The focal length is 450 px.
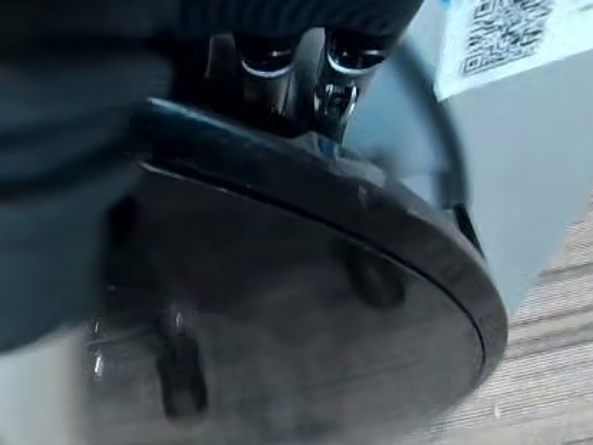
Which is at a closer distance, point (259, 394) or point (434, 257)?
point (434, 257)

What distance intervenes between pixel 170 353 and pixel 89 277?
0.111 m

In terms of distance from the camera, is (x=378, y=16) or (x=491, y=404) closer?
(x=378, y=16)

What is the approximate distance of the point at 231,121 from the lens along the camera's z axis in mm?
99

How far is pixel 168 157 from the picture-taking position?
0.094 meters

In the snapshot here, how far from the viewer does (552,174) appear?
0.220 metres

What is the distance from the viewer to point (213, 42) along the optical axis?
0.095 meters

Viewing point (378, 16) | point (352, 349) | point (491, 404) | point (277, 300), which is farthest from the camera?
point (491, 404)

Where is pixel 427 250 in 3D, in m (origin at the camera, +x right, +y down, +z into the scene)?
(0.037, 0.008, 0.138)

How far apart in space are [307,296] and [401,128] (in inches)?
2.75

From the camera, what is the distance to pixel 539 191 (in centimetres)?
22.9

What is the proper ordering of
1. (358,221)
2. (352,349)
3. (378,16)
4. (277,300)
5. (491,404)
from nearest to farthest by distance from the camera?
(378,16) < (358,221) < (277,300) < (352,349) < (491,404)

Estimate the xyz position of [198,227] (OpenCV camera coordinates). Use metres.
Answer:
(-0.028, 0.001, 0.128)

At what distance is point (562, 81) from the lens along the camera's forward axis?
0.174 meters

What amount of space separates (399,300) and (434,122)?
2.59 inches

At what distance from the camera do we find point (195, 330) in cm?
16.8

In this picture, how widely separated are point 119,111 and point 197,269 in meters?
0.094

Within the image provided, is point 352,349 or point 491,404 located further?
point 491,404

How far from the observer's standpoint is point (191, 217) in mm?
122

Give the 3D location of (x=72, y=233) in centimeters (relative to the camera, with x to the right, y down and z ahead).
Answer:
(-3.5, 0.1, 6.6)

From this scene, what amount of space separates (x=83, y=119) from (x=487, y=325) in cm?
16.3

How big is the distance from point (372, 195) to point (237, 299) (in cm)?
6.3

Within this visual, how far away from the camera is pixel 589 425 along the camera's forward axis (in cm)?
52.9
